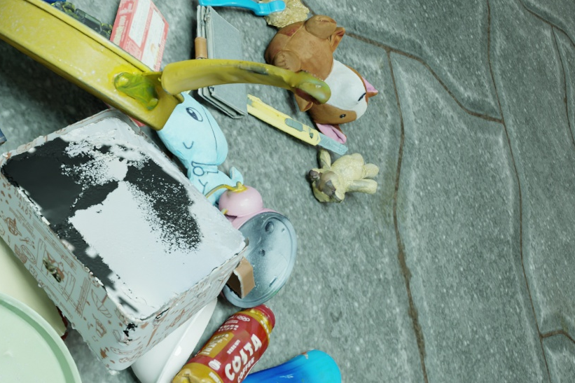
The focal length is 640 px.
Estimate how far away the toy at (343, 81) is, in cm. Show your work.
Opposite edges: (272, 37), (345, 140)
Real size ≈ 18.9 cm
Apparent size = √((345 − 272)² + (140 − 37)²) = 126 px
Depth = focal length × real size / apparent size = 640 × 18.9 / 126 = 96.0 cm
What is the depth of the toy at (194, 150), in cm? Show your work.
Opposite edges: (182, 93), (243, 178)
Real size ≈ 12.7 cm
Apparent size = √((243 − 182)² + (178 − 93)²) = 105 px
Depth = focal length × real size / apparent size = 640 × 12.7 / 105 = 77.4 cm
